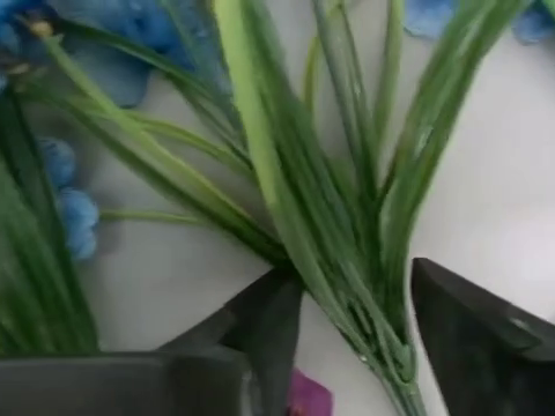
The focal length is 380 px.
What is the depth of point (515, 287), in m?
0.13
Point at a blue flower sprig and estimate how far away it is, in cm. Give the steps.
Position in the image: (76, 206)
Edge pixels: (58, 139), (90, 255)
Apparent size = √((90 − 58)² + (255 − 139)²) = 120 px
Actual size ≈ 3.3 cm
Depth = focal length × actual size / apparent size = 380 × 3.3 / 120 = 10.4 cm
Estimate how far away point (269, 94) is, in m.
0.10
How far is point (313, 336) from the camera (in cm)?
11.9
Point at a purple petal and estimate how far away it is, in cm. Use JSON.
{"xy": [310, 398], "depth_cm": 11.9}
